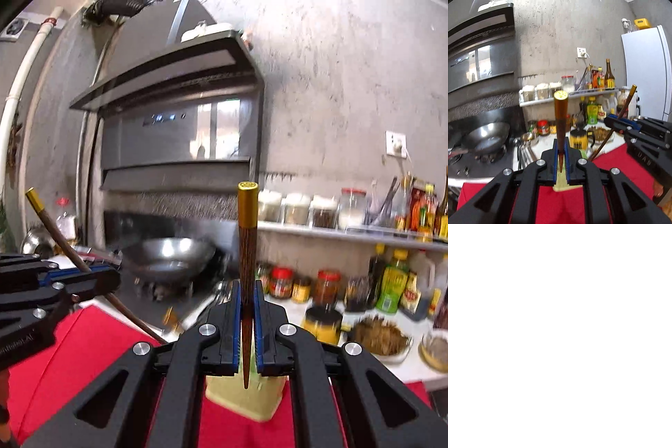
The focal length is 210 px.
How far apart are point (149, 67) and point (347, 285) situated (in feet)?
3.483

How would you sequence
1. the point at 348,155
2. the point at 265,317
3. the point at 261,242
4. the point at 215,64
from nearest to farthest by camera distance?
1. the point at 265,317
2. the point at 215,64
3. the point at 348,155
4. the point at 261,242

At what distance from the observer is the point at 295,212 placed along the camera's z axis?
24.88 inches

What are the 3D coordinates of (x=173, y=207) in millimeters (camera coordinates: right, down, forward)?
(-224, -74, 931)

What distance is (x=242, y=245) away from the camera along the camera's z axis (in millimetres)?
78

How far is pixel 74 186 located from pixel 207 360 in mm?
1453

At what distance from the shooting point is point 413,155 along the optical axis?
509mm

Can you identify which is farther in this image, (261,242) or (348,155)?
(261,242)

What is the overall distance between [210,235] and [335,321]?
600 millimetres

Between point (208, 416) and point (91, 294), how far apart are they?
1.096 ft

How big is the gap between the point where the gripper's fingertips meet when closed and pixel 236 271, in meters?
0.733

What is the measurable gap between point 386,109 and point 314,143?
1.103ft

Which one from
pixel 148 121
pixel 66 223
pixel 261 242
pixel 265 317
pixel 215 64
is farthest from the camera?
pixel 66 223

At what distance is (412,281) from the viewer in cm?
49.7

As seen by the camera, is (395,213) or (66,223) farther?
(66,223)

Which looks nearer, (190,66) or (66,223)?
(190,66)

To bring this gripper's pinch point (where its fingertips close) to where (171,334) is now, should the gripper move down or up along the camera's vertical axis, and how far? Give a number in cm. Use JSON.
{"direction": "down", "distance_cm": 25.0}

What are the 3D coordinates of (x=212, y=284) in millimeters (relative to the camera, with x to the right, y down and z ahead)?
(-51, 240, 813)

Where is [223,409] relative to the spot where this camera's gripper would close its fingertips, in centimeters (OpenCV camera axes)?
(-2.6, 29.5, 15.4)

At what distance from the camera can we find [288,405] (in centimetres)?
27.8

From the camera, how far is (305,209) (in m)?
0.623

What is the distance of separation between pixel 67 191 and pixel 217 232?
1066 mm

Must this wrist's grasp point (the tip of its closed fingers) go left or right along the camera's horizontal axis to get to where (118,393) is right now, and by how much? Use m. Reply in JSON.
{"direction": "left", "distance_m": 0.052}

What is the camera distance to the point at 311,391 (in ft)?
0.144

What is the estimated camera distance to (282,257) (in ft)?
2.518

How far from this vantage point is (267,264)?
766 mm

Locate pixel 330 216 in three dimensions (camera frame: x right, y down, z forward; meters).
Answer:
(0.324, -0.025, 0.593)
